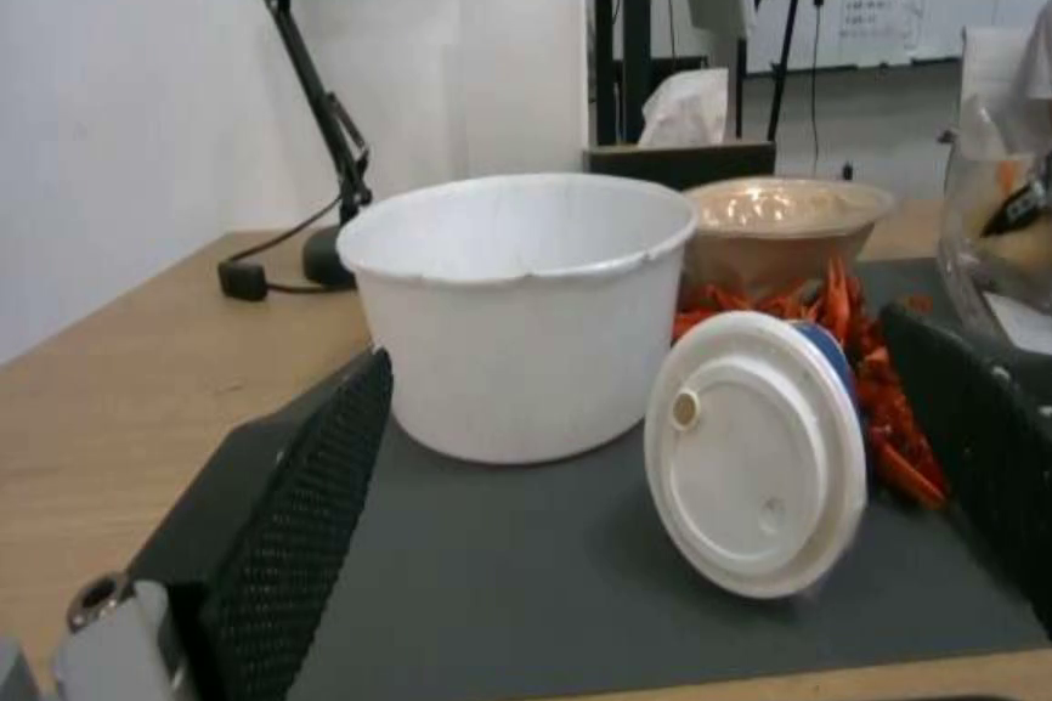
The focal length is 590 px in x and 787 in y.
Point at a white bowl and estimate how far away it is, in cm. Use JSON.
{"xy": [520, 294], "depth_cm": 28.5}
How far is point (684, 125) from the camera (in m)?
0.74
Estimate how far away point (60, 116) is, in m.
0.76
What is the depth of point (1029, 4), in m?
2.51
